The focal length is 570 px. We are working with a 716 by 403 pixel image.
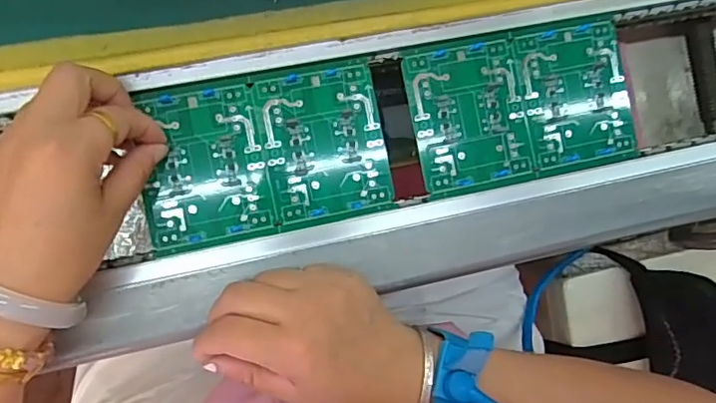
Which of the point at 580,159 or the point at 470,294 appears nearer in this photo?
the point at 580,159

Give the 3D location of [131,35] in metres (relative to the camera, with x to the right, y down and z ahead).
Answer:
(-0.125, -0.091, 0.311)

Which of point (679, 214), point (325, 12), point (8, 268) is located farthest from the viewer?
point (679, 214)

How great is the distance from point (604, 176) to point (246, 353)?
0.247 m

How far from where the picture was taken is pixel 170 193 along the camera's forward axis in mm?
328

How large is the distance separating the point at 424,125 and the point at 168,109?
153 millimetres

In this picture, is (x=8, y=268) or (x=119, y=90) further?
(x=119, y=90)

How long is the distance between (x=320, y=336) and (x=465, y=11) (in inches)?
8.34

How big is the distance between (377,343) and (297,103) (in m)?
0.147

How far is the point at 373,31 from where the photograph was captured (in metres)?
0.336

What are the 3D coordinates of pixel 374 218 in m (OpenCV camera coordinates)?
(0.010, 0.011, 0.341)

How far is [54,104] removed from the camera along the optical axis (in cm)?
26.6

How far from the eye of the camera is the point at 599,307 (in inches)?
23.15

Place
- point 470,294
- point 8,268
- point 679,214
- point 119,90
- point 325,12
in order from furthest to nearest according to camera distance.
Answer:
point 470,294 > point 679,214 > point 325,12 > point 119,90 > point 8,268

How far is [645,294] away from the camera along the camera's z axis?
0.573 m

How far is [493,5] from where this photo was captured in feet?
1.141

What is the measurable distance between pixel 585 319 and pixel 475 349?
340 millimetres

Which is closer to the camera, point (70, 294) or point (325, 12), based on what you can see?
point (70, 294)

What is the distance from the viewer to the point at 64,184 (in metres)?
0.250

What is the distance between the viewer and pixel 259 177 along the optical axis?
33.5cm

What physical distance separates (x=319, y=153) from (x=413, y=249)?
0.081 metres

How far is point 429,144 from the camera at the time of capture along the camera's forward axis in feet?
1.154

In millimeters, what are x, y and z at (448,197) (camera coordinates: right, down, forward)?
(56, -3, 352)
